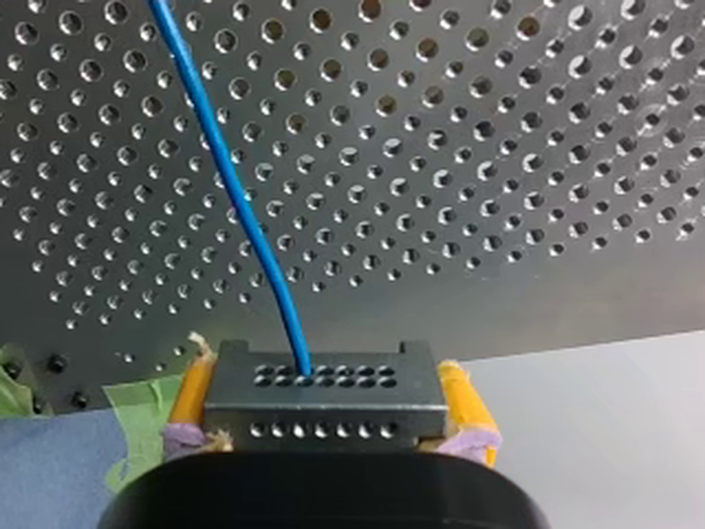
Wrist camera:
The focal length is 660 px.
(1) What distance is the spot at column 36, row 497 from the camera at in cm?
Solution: 48.8 centimeters.
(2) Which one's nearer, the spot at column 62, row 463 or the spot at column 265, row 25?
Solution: The spot at column 265, row 25.
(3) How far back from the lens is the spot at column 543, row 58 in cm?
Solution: 28.1 centimeters.
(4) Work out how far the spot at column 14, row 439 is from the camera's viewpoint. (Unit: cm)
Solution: 46.9 centimeters.
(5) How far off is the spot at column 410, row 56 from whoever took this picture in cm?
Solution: 27.9 centimeters.
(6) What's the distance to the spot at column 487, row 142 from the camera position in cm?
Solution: 30.2 centimeters.
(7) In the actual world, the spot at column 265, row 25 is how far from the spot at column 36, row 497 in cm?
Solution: 40.4 centimeters.
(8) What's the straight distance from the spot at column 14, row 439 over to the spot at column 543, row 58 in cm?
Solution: 43.1 centimeters.
